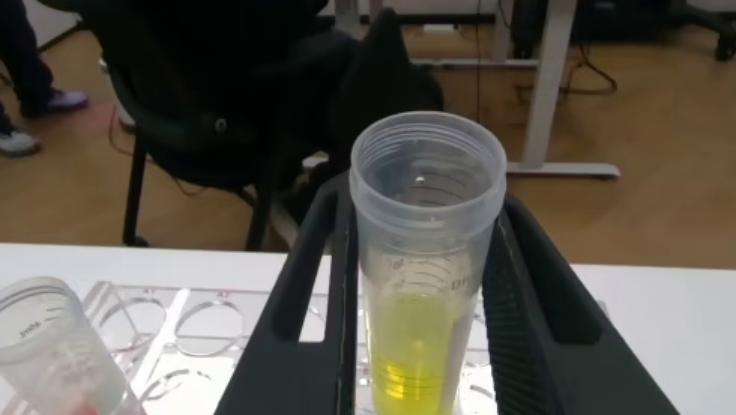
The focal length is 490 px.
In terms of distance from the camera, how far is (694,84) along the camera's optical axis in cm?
211.5

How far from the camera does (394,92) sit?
3.229ft

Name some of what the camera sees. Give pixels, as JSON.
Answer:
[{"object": "yellow tube", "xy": [422, 281]}]

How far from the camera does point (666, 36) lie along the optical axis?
102.00 inches

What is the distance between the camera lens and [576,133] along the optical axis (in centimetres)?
183.8

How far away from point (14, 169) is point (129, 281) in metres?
1.897

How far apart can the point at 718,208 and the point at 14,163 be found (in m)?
2.455

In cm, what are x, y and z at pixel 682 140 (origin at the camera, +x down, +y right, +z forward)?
(-24.6, 116.0, 176.3)

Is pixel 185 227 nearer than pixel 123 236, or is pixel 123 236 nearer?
pixel 123 236

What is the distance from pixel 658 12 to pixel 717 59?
370 mm

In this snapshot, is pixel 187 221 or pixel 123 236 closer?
pixel 123 236

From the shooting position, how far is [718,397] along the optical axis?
244mm

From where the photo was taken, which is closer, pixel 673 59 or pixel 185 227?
pixel 185 227

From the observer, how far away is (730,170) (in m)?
1.603

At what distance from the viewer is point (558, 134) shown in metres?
1.835

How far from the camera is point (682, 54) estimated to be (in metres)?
2.377

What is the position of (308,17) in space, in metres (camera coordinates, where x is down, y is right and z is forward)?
(-0.336, -0.104, 0.872)

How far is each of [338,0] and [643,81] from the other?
60.30 inches
